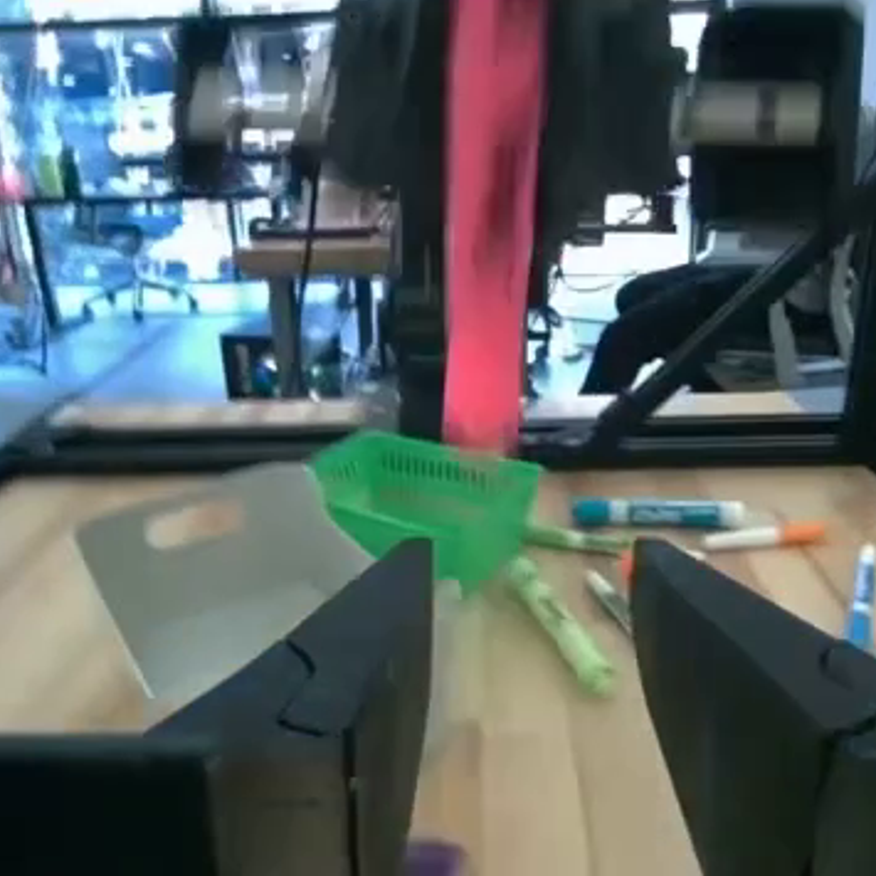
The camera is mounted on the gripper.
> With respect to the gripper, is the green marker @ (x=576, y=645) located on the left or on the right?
right
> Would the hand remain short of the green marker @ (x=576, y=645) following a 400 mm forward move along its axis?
No
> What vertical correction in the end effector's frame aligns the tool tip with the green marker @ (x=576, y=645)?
Down 190 mm
